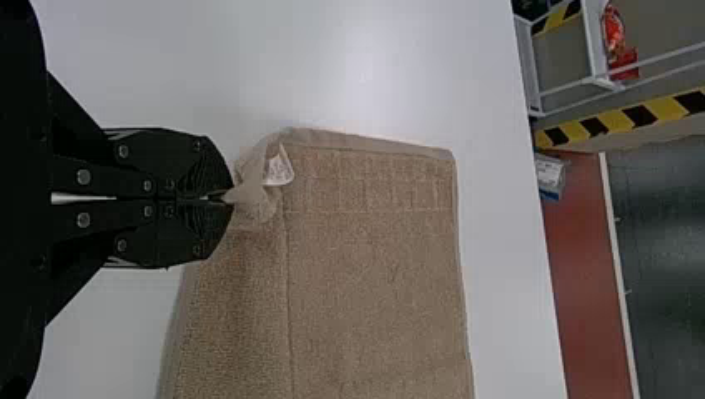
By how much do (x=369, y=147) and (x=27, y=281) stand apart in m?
0.273

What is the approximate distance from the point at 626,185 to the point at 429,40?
3.082m

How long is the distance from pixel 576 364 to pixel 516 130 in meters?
2.177

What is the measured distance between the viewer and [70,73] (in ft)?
0.725

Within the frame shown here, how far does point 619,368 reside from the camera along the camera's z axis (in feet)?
7.696

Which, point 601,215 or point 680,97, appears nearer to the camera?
point 680,97

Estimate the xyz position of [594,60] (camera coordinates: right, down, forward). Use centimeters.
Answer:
(100.2, -57.0, 147.9)

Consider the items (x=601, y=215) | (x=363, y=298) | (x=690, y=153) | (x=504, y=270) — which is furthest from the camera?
(x=690, y=153)

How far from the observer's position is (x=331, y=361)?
0.290 meters

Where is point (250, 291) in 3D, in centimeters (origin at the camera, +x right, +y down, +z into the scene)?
(-7.5, 6.8, 26.2)

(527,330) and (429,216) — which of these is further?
(527,330)

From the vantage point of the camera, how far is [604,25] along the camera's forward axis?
1528 millimetres

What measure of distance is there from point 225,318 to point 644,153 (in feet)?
12.592

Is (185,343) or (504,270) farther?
(504,270)

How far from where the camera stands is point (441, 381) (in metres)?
0.352

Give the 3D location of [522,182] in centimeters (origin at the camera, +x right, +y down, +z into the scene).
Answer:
(22.6, -2.1, 47.6)

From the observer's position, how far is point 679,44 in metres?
1.526

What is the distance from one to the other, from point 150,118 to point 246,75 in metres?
0.080

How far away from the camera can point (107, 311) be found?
0.711 ft

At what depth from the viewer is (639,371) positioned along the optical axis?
250.4 centimetres

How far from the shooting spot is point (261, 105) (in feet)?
0.944

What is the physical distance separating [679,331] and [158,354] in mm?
4122

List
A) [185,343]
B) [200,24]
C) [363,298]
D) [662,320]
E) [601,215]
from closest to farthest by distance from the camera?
[185,343] < [200,24] < [363,298] < [601,215] < [662,320]
